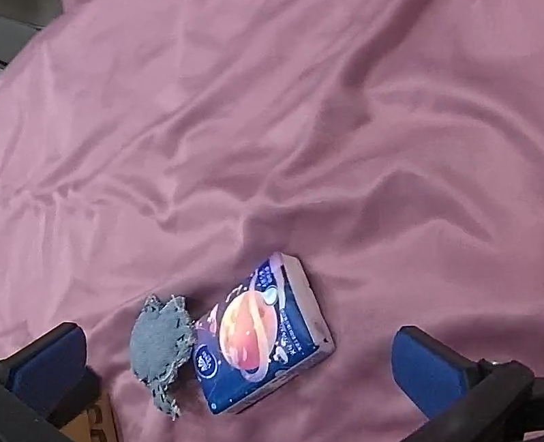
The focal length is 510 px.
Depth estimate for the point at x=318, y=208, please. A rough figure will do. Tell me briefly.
Somewhere near 22cm.

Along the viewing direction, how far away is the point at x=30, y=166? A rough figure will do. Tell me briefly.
Close to 47cm.

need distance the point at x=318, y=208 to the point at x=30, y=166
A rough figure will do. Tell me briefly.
Roughly 37cm in a straight line.

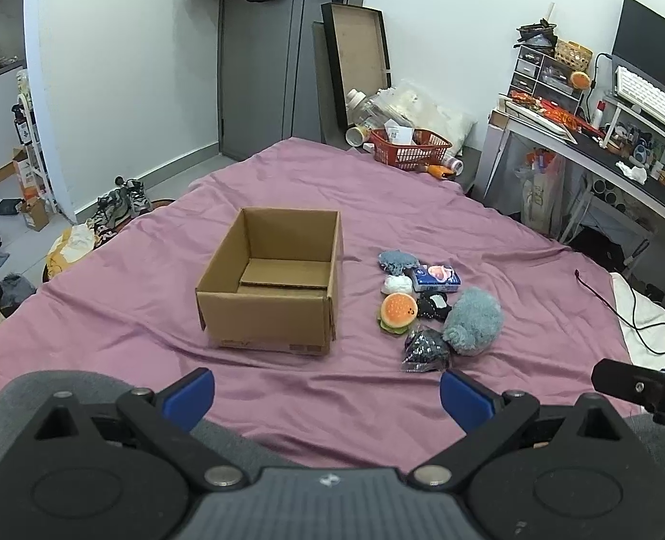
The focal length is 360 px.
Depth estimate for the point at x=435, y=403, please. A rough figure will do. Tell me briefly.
Somewhere near 40cm.

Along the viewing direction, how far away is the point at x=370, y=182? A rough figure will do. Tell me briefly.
Close to 78cm.

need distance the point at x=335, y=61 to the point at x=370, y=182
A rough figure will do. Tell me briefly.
Roughly 44cm in a straight line.

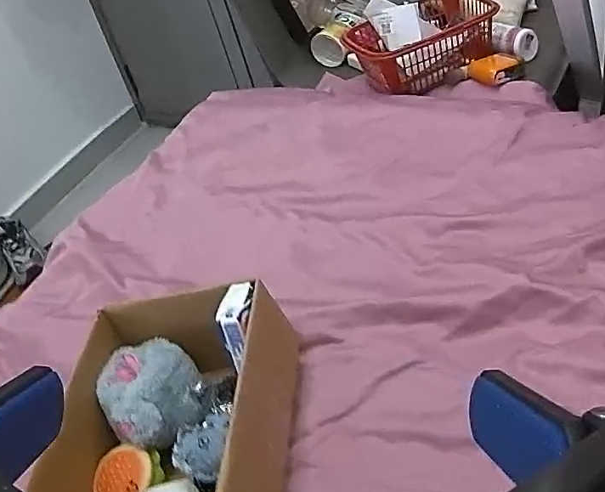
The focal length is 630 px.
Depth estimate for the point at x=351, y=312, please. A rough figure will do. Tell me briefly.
Somewhere near 53cm.

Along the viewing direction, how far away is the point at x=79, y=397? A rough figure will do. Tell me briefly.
Close to 46cm.

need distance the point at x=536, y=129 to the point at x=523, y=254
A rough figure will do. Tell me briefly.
Roughly 19cm in a straight line.

